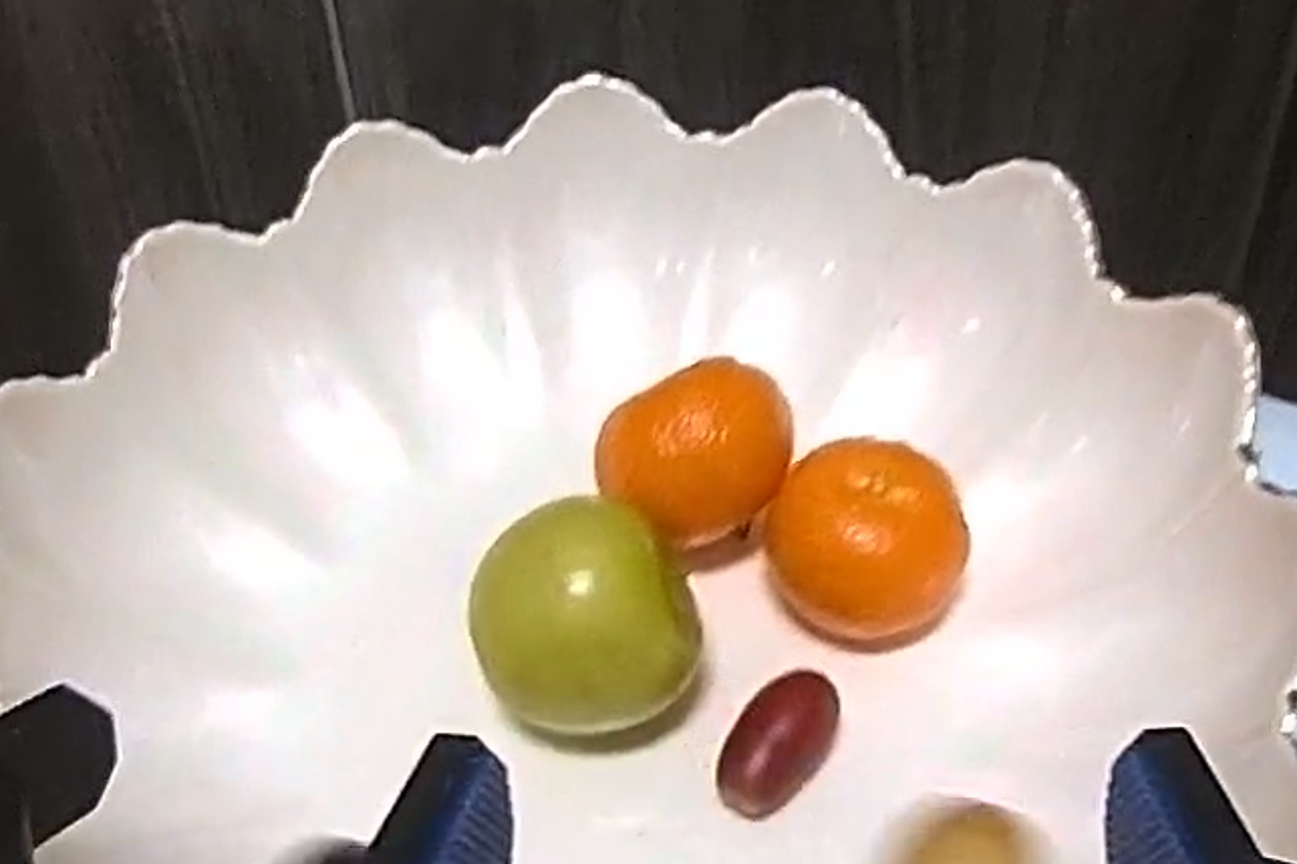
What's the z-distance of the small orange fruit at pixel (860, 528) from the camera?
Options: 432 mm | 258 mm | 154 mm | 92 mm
258 mm
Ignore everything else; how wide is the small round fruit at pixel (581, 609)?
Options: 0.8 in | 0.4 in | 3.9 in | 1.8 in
1.8 in
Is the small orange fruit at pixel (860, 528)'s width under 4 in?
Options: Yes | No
Yes
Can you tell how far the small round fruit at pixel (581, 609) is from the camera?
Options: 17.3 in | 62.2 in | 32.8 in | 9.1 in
9.1 in
